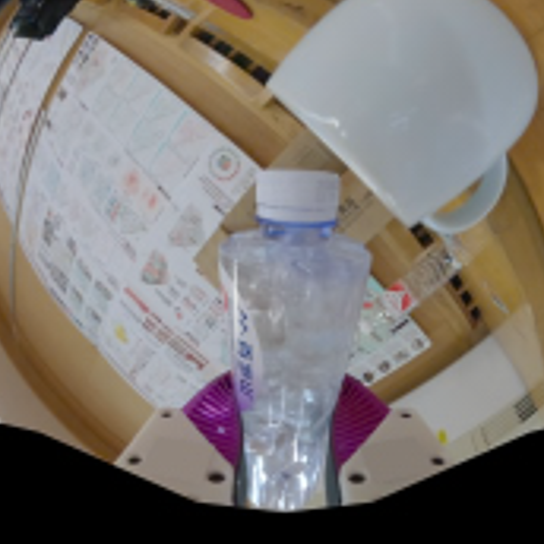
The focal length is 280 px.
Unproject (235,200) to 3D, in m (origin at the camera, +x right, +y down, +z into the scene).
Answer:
(-0.094, -0.181, 0.688)

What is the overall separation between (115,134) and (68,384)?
6.085 ft

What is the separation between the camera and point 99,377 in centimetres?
126.7

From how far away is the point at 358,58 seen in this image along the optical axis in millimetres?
62

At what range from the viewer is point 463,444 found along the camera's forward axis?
17.62 inches

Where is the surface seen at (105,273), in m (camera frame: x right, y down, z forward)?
(-0.634, 0.011, 0.918)

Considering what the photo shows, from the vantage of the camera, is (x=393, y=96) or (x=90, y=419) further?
(x=90, y=419)

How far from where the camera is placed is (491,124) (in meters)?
0.062

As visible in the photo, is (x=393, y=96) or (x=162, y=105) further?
(x=162, y=105)

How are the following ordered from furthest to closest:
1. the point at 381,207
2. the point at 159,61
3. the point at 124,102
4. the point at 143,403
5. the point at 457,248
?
the point at 143,403 > the point at 124,102 > the point at 159,61 > the point at 381,207 > the point at 457,248

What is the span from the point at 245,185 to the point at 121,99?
1.689ft

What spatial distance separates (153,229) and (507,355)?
3.539ft

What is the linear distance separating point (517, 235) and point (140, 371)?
1.334 meters

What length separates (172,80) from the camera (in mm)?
600

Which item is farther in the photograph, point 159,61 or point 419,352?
point 419,352

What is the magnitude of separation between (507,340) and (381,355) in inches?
18.04

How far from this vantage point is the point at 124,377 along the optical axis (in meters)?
1.173

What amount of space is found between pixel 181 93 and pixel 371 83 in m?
0.752

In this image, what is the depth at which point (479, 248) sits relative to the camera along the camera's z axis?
20.6cm

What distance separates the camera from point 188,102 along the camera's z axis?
62.0 centimetres

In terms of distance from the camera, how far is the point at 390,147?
0.071m

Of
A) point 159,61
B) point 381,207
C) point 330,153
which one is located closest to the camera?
point 381,207

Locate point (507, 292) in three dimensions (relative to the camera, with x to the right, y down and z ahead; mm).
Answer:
(228, 23, 194)
